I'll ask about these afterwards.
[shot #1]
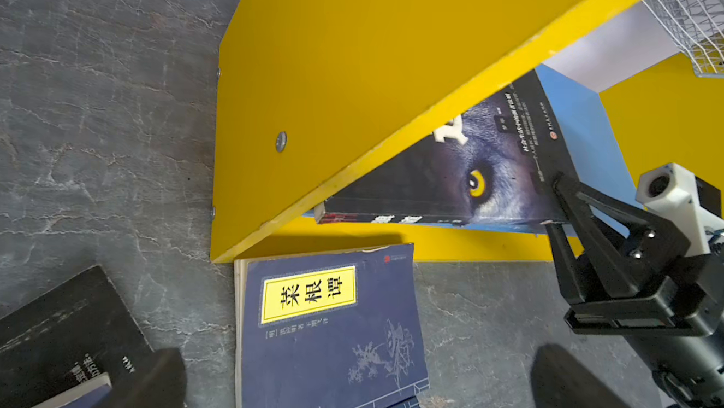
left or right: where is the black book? Left.
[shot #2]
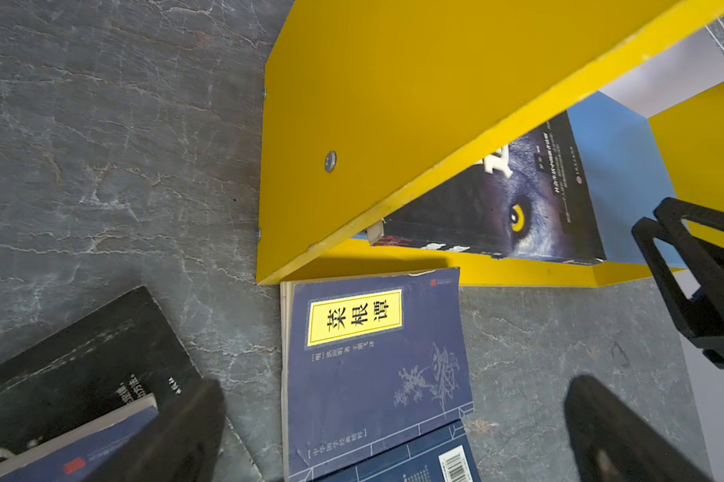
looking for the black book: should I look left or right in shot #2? Right.
